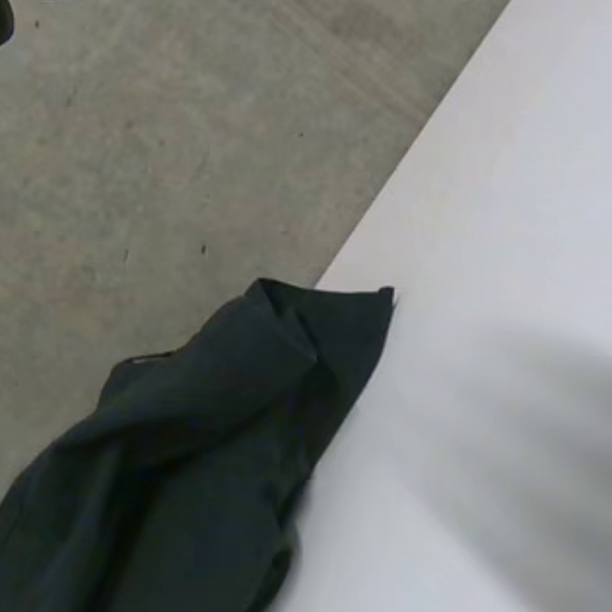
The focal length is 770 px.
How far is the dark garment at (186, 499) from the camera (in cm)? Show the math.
Physical size ≈ 13.4 cm
Edge pixels: (72, 430), (289, 563)
Apparent size = √((289 - 72)² + (563 - 430)²) = 255 px
Depth = focal length × physical size / apparent size = 770 × 13.4 / 255 = 40.5 cm
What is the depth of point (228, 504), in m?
0.40
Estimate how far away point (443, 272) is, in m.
0.47
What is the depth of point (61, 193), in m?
0.63
